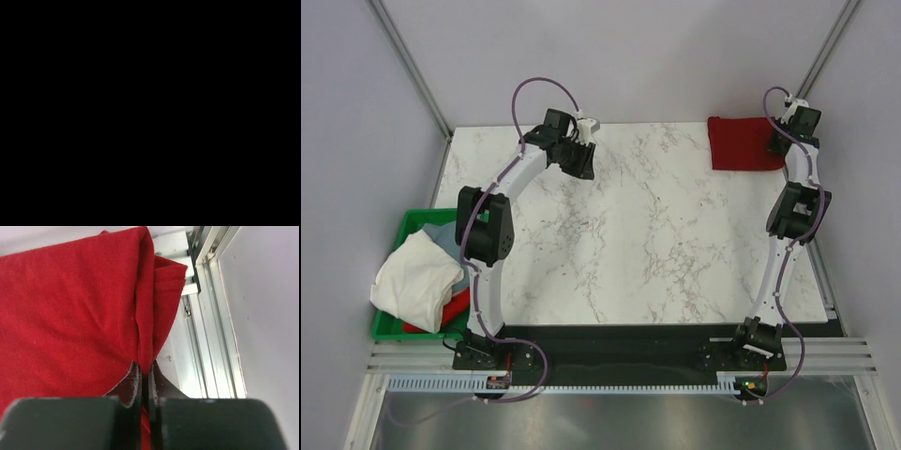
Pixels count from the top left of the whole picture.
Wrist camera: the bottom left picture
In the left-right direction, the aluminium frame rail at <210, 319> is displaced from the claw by 6.9 centimeters right.
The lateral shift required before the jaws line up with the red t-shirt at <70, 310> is 6.2 centimeters left.
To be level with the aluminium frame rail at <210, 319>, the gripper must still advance 6.3 centimeters.
